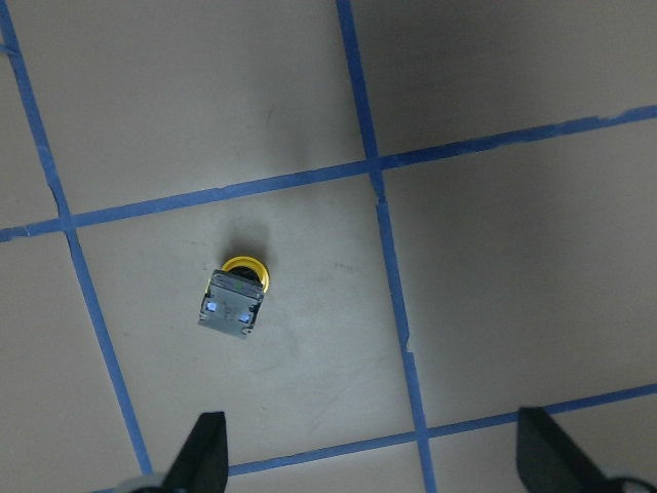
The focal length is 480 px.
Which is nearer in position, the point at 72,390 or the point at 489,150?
the point at 489,150

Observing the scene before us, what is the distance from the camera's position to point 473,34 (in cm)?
35.1

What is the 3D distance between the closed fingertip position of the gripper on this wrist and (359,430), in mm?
278

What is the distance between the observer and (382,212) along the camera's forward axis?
14.83 inches

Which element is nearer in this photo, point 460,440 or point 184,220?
point 184,220

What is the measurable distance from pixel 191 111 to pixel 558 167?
11.28 inches

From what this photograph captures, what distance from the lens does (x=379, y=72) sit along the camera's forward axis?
13.93 inches

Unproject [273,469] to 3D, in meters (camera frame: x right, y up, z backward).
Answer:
(-0.051, -0.197, -0.423)

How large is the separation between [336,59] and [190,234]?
6.84 inches

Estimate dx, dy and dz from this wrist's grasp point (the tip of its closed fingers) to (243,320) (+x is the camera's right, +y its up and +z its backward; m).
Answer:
(-0.070, 0.010, -0.153)

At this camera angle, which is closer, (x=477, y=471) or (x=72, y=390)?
(x=72, y=390)

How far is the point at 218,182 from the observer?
366 millimetres

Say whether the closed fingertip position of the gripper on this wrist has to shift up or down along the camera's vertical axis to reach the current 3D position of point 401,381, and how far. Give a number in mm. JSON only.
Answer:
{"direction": "down", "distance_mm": 57}

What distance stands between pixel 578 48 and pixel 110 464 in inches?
20.13

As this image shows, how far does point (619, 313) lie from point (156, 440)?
1.351 ft

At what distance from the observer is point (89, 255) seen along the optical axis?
0.374 metres

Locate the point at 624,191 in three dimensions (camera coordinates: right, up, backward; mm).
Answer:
(235, 46, -381)

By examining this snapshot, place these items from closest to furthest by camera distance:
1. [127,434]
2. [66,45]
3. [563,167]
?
[66,45] < [563,167] < [127,434]

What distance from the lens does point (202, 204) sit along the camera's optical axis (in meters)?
0.370

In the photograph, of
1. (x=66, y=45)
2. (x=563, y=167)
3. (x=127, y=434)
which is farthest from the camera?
(x=127, y=434)

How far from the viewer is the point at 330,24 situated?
345mm

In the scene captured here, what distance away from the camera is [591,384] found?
418 millimetres

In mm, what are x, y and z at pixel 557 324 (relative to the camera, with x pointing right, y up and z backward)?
(192, -64, -404)

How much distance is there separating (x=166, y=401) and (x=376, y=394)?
179 millimetres

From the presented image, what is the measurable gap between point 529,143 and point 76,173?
348mm

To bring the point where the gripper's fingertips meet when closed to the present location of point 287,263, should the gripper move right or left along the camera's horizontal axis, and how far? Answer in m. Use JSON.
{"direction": "left", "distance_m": 0.047}

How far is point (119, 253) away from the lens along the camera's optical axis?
1.230 feet
